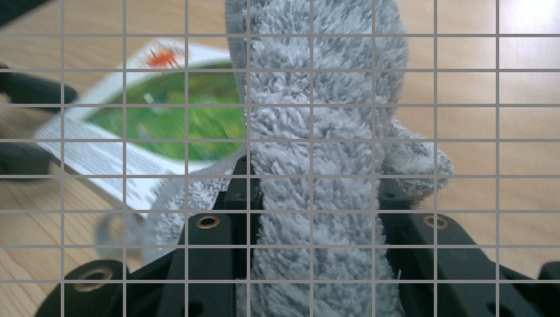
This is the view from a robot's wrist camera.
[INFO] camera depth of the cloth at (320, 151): 72 mm
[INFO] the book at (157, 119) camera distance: 180 mm
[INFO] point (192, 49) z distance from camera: 227 mm
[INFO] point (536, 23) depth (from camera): 192 mm
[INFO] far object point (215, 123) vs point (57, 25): point (57, 25)
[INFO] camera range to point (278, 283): 67 mm
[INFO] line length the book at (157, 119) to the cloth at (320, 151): 140 mm
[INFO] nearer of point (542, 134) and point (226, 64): point (542, 134)
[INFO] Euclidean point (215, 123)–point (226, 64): 60 mm
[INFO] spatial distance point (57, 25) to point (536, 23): 472 mm
